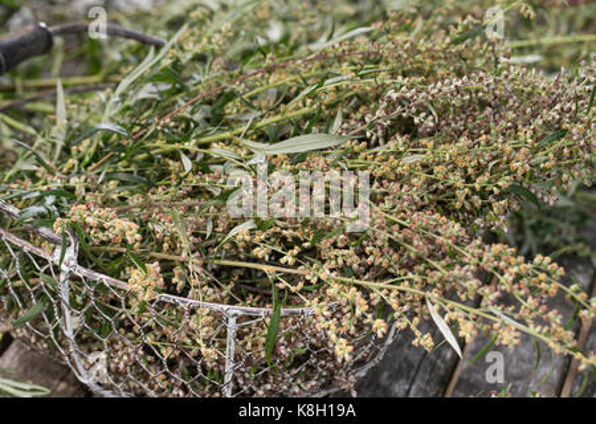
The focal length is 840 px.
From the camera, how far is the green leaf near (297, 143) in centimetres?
52.3 cm
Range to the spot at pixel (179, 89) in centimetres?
63.3 cm
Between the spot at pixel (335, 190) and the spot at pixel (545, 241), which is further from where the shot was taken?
the spot at pixel (545, 241)
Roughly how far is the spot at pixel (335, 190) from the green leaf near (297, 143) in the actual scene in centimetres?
4.4 cm
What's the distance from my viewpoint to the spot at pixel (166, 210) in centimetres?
53.6 cm
